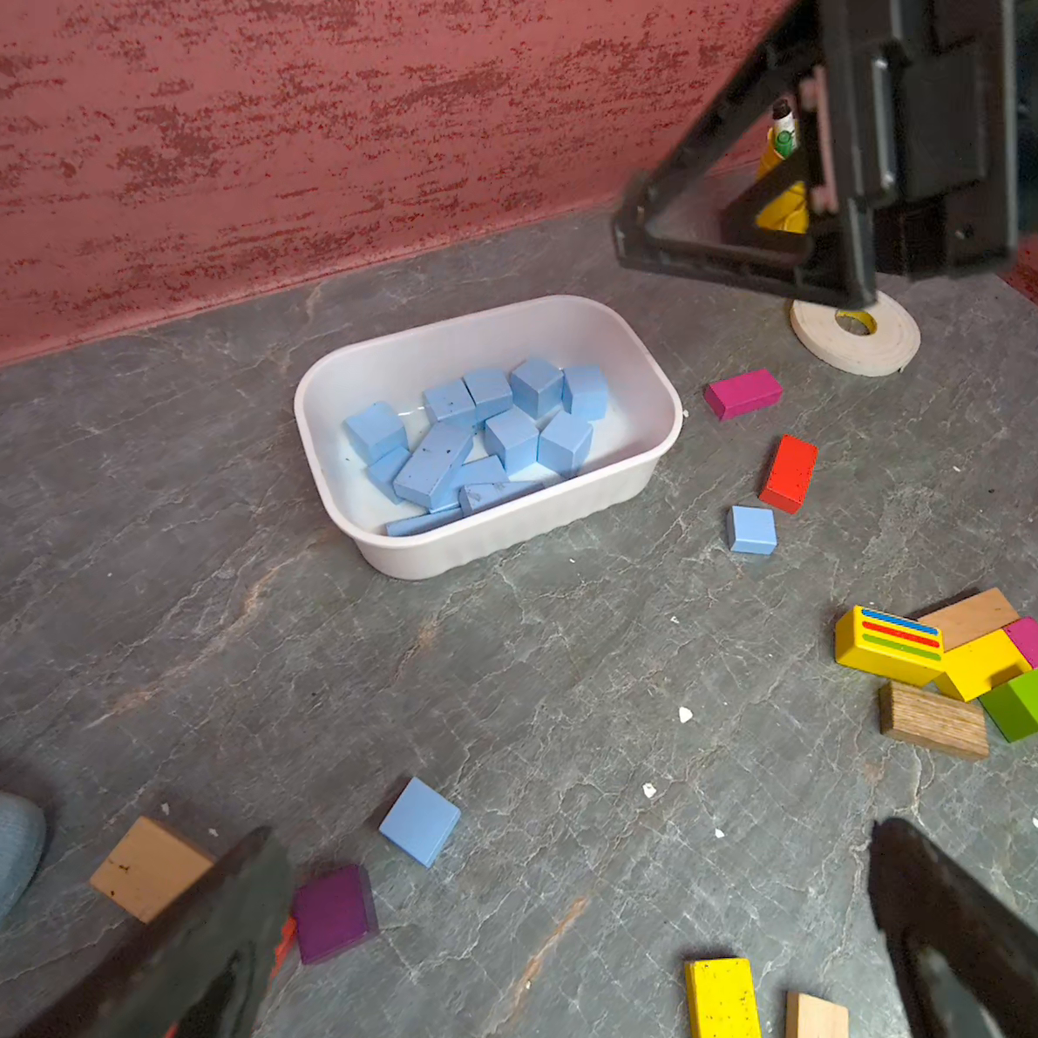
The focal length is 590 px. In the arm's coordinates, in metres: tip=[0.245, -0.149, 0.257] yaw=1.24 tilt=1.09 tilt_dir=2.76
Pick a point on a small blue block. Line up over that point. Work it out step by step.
Small blue block: at (420, 822)
Where the gripper would land: (530, 929)
Gap right in the picture ≈ -0.059 m
Gap up in the picture ≈ 0.043 m
Picture right, in the arm's axes = (cos(yaw), sin(yaw)) = (cos(1.24), sin(1.24)) = (0.325, 0.946)
Picture up, in the arm's axes = (-sin(yaw), cos(yaw)) = (-0.946, 0.325)
Move = gap right · picture right + gap up · picture up = -0.059 · (0.325, 0.946) + 0.043 · (-0.946, 0.325) = (-0.060, -0.042) m
Target = tip + move = (0.245, -0.149) + (-0.060, -0.042) = (0.185, -0.191) m
Distance to move = √((-0.060)² + (-0.042)²) = 0.073 m
Lined up before the move (within 0.02 m)? 0.073 ≥ 0.02, so no
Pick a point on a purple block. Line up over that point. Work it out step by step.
Purple block: at (333, 909)
Where the gripper would land: (530, 929)
Gap right in the picture ≈ -0.091 m
Gap up in the picture ≈ 0.006 m
Picture right, in the arm's axes = (cos(yaw), sin(yaw)) = (cos(1.24), sin(1.24)) = (0.325, 0.946)
Picture up, in the arm's axes = (-sin(yaw), cos(yaw)) = (-0.946, 0.325)
Move = gap right · picture right + gap up · picture up = -0.091 · (0.325, 0.946) + 0.006 · (-0.946, 0.325) = (-0.035, -0.084) m
Target = tip + move = (0.245, -0.149) + (-0.035, -0.084) = (0.210, -0.233) m
Distance to move = √((-0.035)² + (-0.084)²) = 0.091 m
Lined up before the move (within 0.02 m)? 0.091 ≥ 0.02, so no
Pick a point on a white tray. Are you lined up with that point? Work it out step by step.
White tray: at (565, 329)
Where the gripper would land: (530, 929)
Gap right in the picture ≈ 0.008 m
Gap up in the picture ≈ 0.379 m
Picture right, in the arm's axes = (cos(yaw), sin(yaw)) = (cos(1.24), sin(1.24)) = (0.325, 0.946)
Picture up, in the arm's axes = (-sin(yaw), cos(yaw)) = (-0.946, 0.325)
Move = gap right · picture right + gap up · picture up = 0.008 · (0.325, 0.946) + 0.379 · (-0.946, 0.325) = (-0.356, 0.131) m
Target = tip + move = (0.245, -0.149) + (-0.356, 0.131) = (-0.111, -0.018) m
Distance to move = √((-0.356)² + 0.131²) = 0.379 m
Lined up (within 0.02 m)? 0.379 ≥ 0.02, so no
